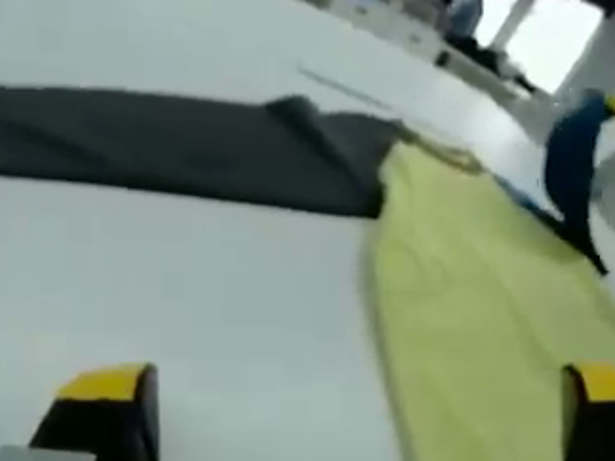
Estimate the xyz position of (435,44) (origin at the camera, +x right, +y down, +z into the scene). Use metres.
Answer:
(0.793, -1.179, 2.287)

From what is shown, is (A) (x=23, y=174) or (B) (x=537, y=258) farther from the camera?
(B) (x=537, y=258)

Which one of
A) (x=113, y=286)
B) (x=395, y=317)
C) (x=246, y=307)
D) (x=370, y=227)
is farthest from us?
(x=370, y=227)

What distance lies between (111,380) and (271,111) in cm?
28.1

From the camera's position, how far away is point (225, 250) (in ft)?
0.661

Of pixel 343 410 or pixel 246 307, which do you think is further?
pixel 246 307

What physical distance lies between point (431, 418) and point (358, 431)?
0.041m

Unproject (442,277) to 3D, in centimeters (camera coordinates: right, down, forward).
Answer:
(9.0, 3.2, 26.0)

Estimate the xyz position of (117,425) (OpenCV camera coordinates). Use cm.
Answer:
(-4.3, 4.3, 7.4)

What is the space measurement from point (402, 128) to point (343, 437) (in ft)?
1.215

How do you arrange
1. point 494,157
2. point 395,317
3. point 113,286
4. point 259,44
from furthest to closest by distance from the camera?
point 494,157
point 259,44
point 395,317
point 113,286

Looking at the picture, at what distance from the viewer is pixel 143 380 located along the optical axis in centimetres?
9.2

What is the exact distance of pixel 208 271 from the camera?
0.613 ft

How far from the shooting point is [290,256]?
220 mm

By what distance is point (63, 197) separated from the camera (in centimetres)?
17.4

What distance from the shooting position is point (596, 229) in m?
0.601

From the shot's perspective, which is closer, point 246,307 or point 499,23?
point 246,307

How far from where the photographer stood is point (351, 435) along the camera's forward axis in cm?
15.3

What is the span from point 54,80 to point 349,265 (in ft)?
0.783

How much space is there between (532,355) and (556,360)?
30 mm

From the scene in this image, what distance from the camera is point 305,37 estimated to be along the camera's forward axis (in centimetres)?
60.4

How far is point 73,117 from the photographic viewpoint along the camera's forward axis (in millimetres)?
214

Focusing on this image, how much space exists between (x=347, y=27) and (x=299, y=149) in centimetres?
71.1
